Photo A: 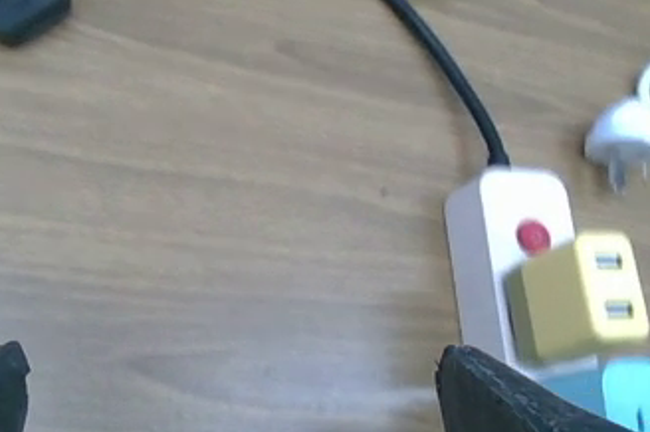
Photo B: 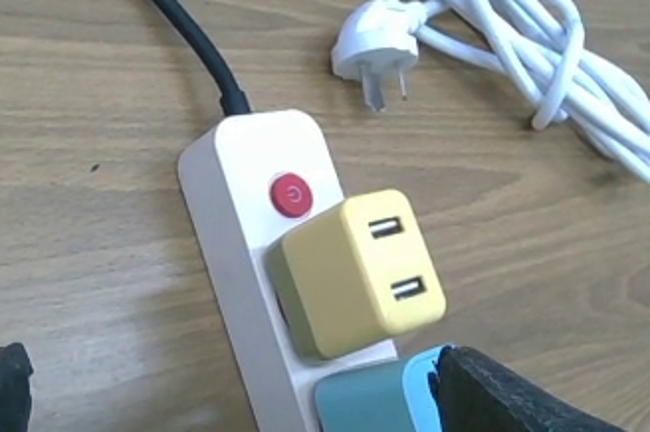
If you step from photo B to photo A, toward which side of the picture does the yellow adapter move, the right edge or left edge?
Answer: right edge
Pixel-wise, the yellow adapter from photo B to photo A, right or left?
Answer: right
